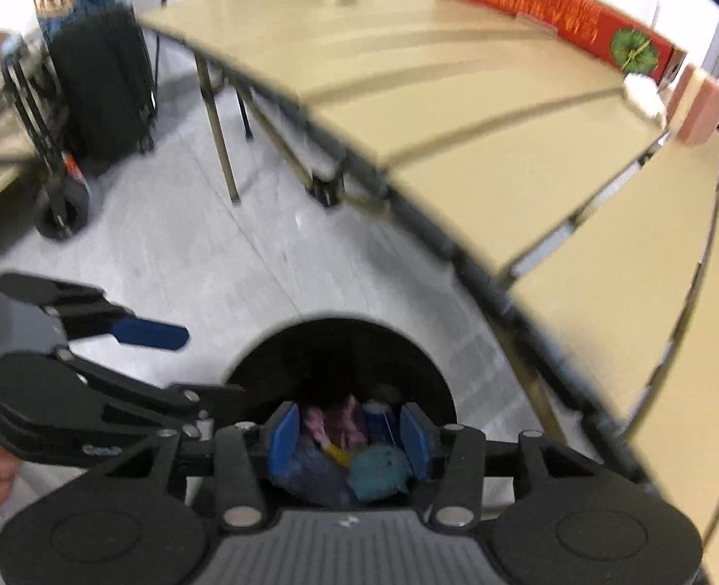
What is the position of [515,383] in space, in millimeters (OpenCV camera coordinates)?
(285, 159, 598)

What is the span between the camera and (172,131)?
1.046m

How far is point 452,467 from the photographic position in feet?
0.244

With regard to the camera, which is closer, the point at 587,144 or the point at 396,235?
the point at 587,144

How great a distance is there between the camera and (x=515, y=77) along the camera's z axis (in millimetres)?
194

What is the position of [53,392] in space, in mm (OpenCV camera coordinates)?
(-107, 32, 89)

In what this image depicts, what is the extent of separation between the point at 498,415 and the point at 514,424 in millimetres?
34

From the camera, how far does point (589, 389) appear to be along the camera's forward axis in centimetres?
8.4

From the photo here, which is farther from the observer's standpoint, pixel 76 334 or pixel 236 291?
pixel 236 291

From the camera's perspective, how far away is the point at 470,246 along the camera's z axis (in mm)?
108

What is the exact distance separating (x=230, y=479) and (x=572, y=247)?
0.126 meters

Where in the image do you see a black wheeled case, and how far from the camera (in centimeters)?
[102, 87], 70.2 centimeters

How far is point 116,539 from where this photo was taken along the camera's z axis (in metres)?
0.038

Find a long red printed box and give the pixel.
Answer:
[573, 24]

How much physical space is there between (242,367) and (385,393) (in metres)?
0.214

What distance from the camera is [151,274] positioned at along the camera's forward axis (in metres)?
0.714

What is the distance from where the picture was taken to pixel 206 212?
0.814 meters

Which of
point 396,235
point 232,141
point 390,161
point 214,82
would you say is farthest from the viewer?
point 232,141

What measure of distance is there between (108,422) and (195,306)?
61.7 cm

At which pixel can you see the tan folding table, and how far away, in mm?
(495,135), 146 mm
